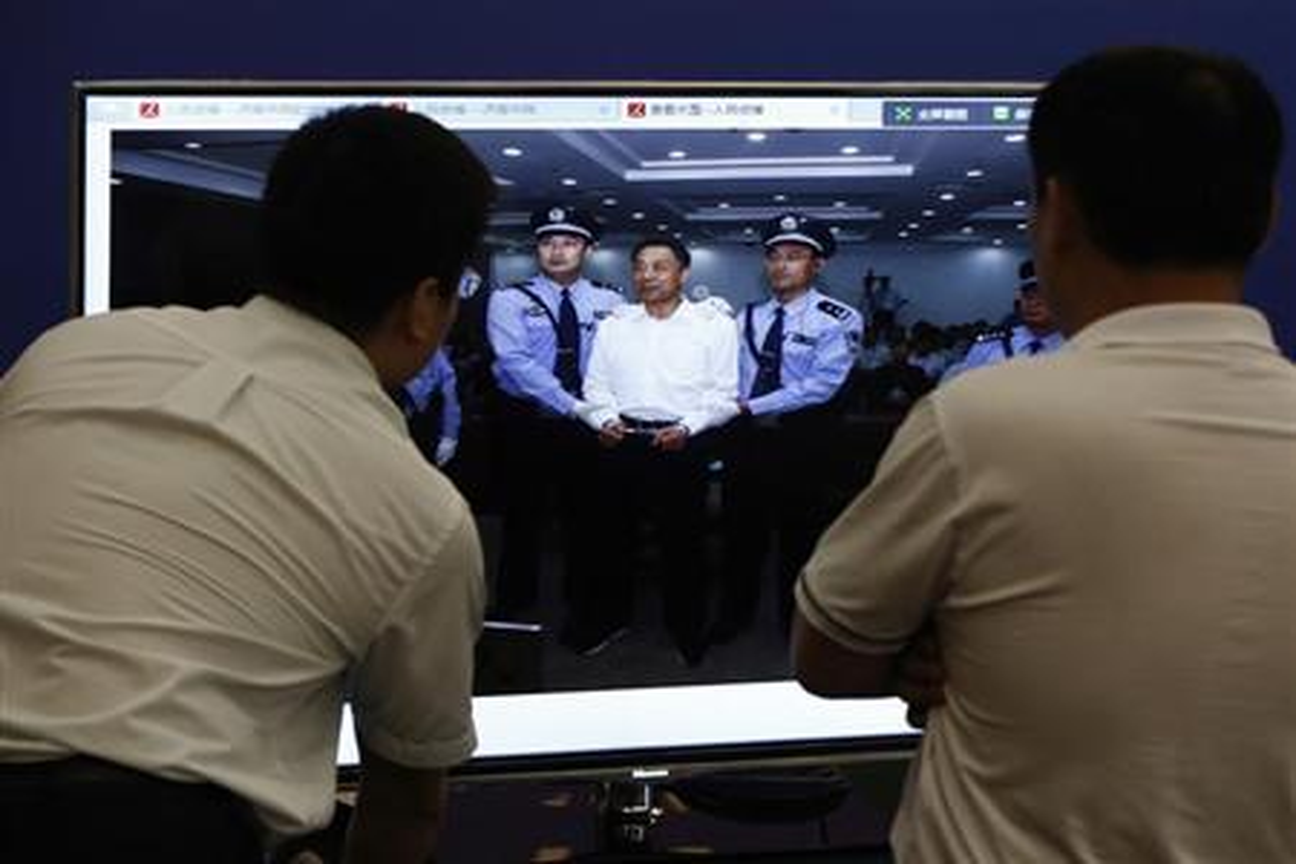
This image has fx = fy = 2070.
- depth at the flat screen monitor: 2.15 m
